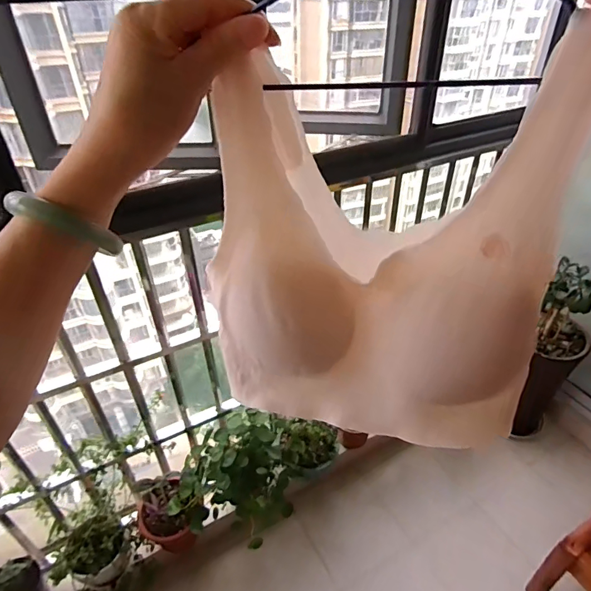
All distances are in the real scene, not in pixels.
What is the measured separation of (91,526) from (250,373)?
45.81 inches

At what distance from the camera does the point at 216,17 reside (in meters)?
0.253

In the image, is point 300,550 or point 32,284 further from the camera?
point 300,550

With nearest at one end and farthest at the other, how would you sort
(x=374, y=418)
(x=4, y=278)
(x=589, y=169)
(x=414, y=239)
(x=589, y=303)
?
(x=4, y=278) < (x=414, y=239) < (x=374, y=418) < (x=589, y=303) < (x=589, y=169)

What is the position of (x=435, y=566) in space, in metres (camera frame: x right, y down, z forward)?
(0.460, 0.891, 1.399)

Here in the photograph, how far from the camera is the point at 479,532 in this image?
1416 millimetres

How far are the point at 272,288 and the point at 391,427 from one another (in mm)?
151

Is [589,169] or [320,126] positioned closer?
[320,126]

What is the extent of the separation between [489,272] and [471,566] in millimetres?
1471

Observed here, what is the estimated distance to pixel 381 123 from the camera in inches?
45.87

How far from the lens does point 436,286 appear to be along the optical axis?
0.300 metres

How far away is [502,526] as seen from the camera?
141.9 centimetres

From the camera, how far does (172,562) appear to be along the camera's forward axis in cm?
132.1

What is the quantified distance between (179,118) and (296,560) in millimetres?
1567

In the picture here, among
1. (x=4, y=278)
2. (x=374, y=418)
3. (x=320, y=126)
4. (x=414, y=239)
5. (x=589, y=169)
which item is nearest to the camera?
(x=4, y=278)

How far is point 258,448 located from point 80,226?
114.8 centimetres

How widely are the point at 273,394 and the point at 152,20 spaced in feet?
0.942

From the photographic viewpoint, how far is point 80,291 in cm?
99.9

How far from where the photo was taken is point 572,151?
0.779 ft

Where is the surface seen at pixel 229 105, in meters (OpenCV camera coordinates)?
(-0.044, -0.126, 0.286)

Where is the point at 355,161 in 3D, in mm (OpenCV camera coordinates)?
(159, -350, 1124)

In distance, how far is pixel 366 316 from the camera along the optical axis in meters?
0.349

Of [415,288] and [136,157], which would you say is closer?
[136,157]
